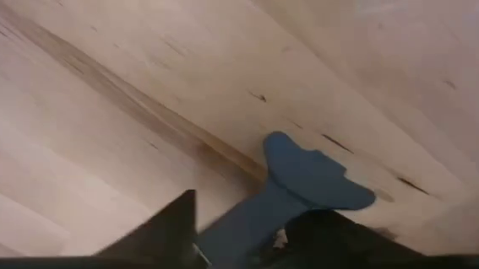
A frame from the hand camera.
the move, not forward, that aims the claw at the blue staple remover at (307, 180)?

0.8 inches right, then 0.6 inches up.

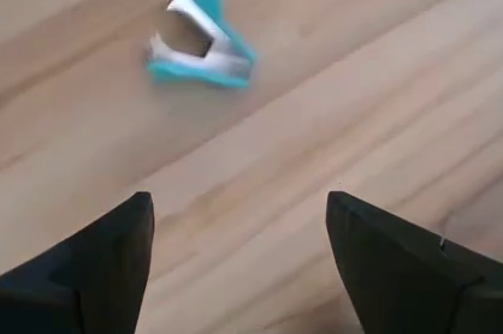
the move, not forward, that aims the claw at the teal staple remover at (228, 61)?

0.0 inches left, then 1.1 inches up.

